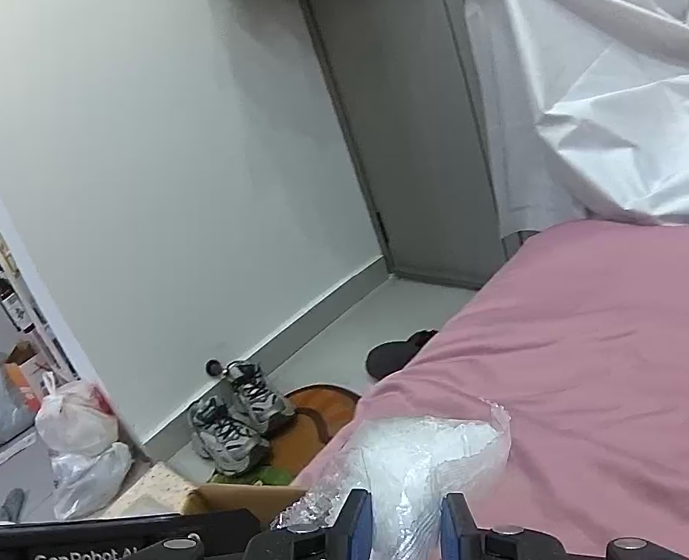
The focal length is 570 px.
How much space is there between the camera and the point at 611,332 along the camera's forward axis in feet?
1.48

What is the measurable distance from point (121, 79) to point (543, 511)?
4.112 ft

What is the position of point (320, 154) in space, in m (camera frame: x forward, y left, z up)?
(1.602, 0.072, 0.361)

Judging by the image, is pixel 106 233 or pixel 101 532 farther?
pixel 106 233

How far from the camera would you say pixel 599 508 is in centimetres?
30.2

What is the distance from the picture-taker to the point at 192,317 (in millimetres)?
1389

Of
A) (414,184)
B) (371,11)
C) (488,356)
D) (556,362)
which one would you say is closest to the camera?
(556,362)

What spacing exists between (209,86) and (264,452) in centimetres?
88.8

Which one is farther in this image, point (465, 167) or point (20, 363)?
point (20, 363)

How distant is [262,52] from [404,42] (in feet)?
1.24

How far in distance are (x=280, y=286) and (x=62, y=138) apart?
0.71 meters

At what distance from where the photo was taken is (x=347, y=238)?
1.70 meters

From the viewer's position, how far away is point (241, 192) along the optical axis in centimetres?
145.0

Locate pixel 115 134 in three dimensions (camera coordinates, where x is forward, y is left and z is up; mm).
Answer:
(1208, 528, 346)

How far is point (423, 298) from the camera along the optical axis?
5.331ft

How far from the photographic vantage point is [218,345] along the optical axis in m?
1.45

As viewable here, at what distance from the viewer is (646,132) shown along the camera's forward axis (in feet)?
2.09
